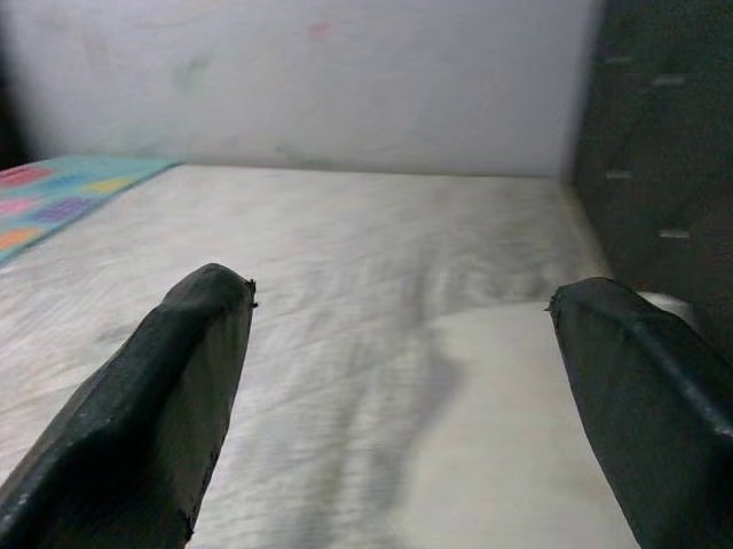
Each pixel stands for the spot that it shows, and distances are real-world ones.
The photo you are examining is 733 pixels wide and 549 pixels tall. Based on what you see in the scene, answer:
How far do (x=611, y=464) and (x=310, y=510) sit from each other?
474 millimetres

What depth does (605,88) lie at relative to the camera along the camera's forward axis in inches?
35.92

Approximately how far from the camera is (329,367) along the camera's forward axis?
2.202 ft

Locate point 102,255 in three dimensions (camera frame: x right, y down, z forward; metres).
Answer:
(-0.559, -0.033, 0.982)

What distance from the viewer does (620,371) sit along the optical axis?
0.251 feet

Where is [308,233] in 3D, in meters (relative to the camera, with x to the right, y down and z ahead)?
(-0.130, -0.082, 1.032)

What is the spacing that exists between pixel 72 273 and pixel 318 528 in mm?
749

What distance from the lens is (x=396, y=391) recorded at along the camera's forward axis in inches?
24.81

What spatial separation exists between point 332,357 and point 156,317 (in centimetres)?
62.9

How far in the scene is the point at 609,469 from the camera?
8.2 centimetres

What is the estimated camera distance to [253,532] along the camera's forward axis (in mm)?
470

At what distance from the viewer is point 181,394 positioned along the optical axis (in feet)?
0.213

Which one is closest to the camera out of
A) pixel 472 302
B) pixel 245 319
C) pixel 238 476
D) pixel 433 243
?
pixel 245 319

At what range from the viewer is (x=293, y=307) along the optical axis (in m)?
0.799

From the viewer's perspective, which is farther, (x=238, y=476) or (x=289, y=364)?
(x=289, y=364)

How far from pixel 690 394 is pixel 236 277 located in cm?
7.8

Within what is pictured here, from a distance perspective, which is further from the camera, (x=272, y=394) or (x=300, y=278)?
(x=300, y=278)

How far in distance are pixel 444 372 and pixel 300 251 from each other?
0.541 m

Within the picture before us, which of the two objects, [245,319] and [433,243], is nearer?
[245,319]

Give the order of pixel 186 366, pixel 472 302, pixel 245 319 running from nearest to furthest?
pixel 186 366 < pixel 245 319 < pixel 472 302

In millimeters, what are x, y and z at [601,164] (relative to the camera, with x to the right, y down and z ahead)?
(453, -208, 902)

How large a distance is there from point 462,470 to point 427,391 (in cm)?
13.5

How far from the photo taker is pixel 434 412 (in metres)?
0.452
